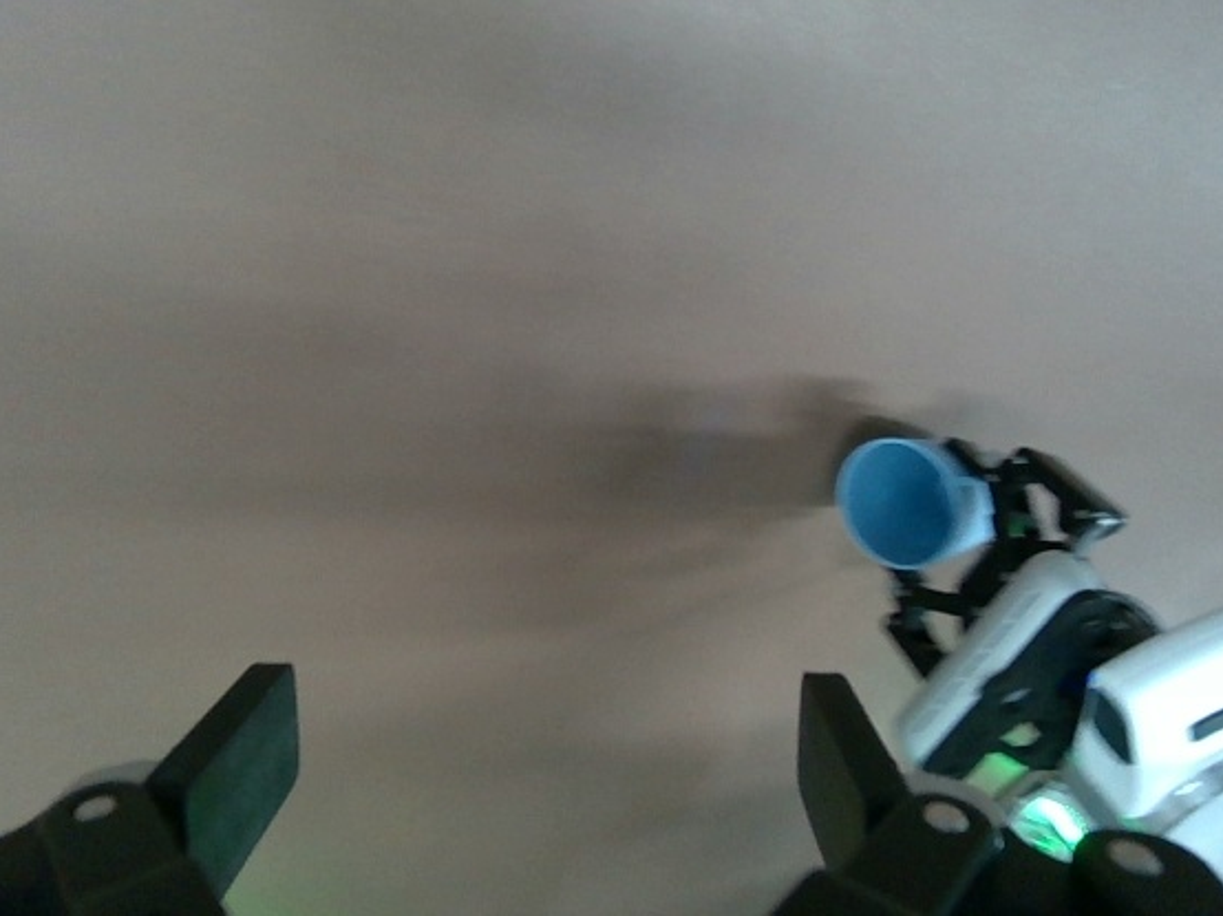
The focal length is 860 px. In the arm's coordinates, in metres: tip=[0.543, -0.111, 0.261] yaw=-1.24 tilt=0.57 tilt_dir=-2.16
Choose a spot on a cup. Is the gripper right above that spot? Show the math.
Cup: at (912, 506)
Where the gripper would land: (361, 258)
Error right in the picture ~ 0.294 m
Error up in the picture ~ -0.191 m
Picture right, in the arm's axes = (cos(yaw), sin(yaw)) = (cos(-1.24), sin(-1.24)) = (0.325, -0.946)
Picture up, in the arm's axes = (-sin(yaw), cos(yaw)) = (0.946, 0.325)
Move = error right * picture right + error up * picture up = 0.294 * (0.325, -0.946) + (-0.191) * (0.946, 0.325) = (-0.085, -0.340) m
New position = tip + move = (0.543, -0.111) + (-0.085, -0.340) = (0.458, -0.451) m
Length of the move = sqrt((-0.085)**2 + (-0.340)**2) = 0.350 m
Lined up (within 0.02 m)? 0.350 >= 0.02, so no
